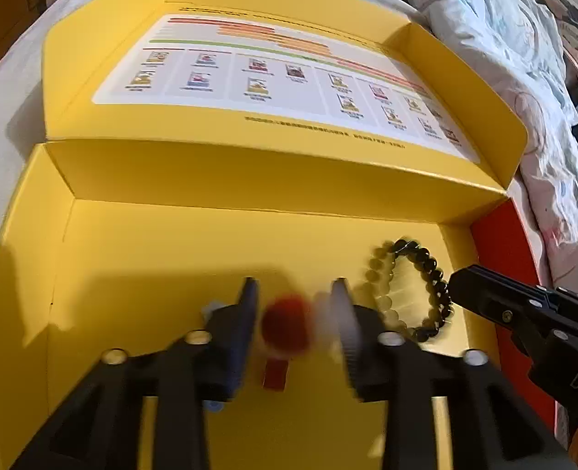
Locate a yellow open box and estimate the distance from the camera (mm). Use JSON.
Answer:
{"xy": [179, 245], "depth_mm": 152}

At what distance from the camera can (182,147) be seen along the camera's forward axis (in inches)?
4.80

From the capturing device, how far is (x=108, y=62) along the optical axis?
0.14 meters

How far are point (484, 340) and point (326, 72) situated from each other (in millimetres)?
247

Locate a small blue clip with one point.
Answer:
[209, 310]

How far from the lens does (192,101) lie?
0.13 metres

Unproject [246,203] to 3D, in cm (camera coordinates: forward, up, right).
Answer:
(16.5, 1.9, -2.5)

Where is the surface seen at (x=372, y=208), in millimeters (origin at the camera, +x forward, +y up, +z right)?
(181, 17, 55)

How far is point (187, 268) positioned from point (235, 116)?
0.279 ft

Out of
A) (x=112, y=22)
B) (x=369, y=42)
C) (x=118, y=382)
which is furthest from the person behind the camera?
(x=369, y=42)

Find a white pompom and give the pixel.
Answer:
[325, 317]

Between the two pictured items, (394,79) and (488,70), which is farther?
(488,70)

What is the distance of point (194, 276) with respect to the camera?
147 millimetres

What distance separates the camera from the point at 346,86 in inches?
7.28

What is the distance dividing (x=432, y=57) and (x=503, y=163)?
0.535 ft

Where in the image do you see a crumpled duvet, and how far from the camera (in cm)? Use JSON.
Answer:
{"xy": [495, 30], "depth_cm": 60.7}

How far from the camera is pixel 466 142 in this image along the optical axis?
20.2cm

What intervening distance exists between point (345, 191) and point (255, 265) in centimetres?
6.8

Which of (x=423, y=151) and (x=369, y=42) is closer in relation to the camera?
(x=423, y=151)

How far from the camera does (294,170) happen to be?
0.474 feet

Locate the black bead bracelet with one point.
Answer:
(422, 283)

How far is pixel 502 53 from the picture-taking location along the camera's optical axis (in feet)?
1.49
